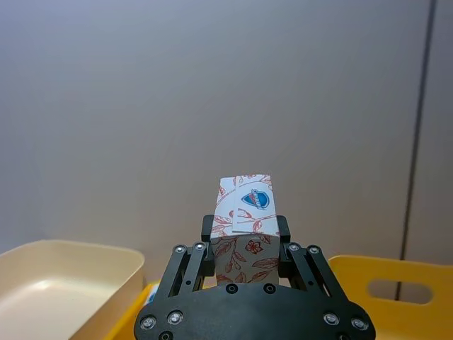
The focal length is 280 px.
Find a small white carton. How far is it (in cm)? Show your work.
Position in the image: (244, 233)
Opposite edges: (211, 229), (278, 228)
Size in pixels = sqrt((278 - 211)**2 + (229 - 228)**2) = 67 px
Actual size ~ 3.5 cm
Depth = focal length * actual size / size in pixels = 280 * 3.5 / 67 = 14.6 cm
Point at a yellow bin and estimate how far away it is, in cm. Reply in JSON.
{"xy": [398, 320], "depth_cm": 38.1}
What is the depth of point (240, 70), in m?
0.392
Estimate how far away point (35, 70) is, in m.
0.467
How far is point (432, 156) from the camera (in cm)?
35.8
